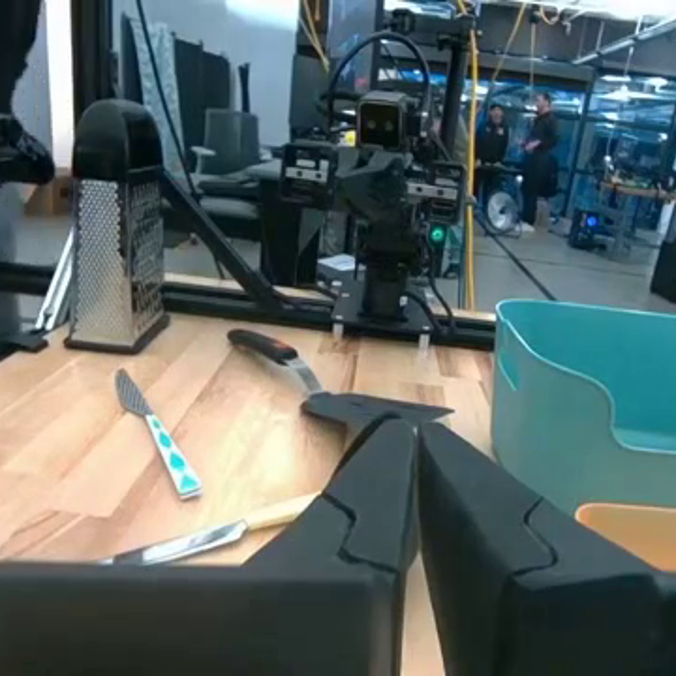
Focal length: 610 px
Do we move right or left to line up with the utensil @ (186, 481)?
Going by the photo, left.
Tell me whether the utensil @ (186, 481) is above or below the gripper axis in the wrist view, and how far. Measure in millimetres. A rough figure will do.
Looks like 177 millimetres down.
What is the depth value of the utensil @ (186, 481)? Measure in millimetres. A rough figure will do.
About 410 millimetres.
